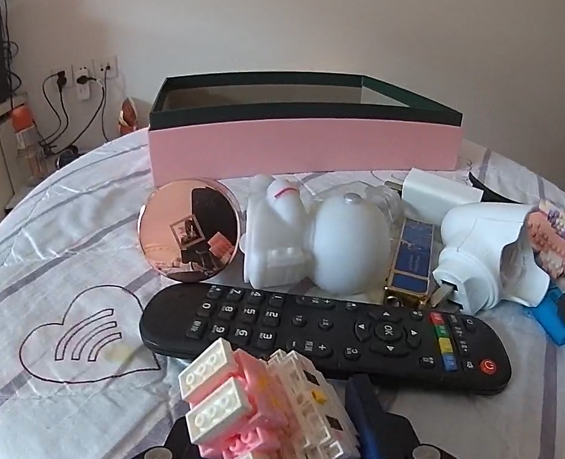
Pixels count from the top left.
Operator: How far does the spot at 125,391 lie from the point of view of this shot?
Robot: 0.120 meters
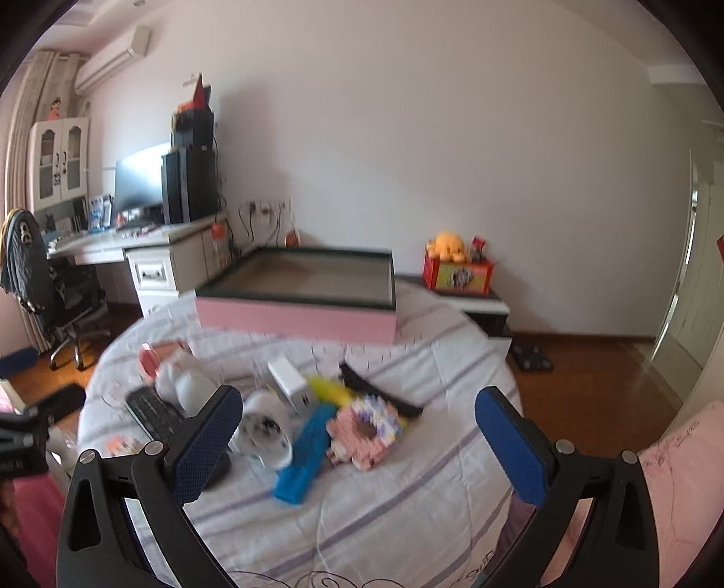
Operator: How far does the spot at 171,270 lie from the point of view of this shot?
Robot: 0.979 meters
